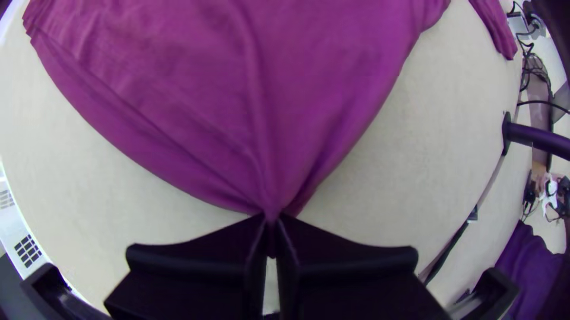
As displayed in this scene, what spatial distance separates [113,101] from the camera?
0.334ft

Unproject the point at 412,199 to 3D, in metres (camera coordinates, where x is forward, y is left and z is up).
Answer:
(0.137, -0.116, -0.029)

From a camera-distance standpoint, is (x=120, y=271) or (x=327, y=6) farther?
(x=120, y=271)

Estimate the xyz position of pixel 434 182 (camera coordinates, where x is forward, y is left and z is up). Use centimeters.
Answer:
(13.6, -14.3, -1.6)

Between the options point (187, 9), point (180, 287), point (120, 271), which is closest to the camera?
point (180, 287)

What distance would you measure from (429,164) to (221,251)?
0.547 feet

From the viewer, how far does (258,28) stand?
102 mm

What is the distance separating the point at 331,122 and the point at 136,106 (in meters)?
0.121

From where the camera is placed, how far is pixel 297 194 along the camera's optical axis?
124 mm

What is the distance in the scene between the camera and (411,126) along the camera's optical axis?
0.123 m

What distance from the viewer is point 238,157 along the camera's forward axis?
0.117m

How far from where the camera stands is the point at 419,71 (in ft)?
0.375

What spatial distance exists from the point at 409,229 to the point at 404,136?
8.4cm

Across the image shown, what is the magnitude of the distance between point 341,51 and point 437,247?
0.724ft

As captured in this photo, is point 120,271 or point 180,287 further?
point 120,271

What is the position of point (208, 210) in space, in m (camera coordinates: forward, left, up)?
(0.124, 0.040, -0.030)

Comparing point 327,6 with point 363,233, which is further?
point 363,233

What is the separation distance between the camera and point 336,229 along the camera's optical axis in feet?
0.443

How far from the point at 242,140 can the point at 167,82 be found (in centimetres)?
5.9

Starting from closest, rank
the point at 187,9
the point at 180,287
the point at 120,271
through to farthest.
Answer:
the point at 180,287 → the point at 187,9 → the point at 120,271

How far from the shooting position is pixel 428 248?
15.4cm

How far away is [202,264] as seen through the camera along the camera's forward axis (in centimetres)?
3.8

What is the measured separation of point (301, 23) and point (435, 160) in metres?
0.149
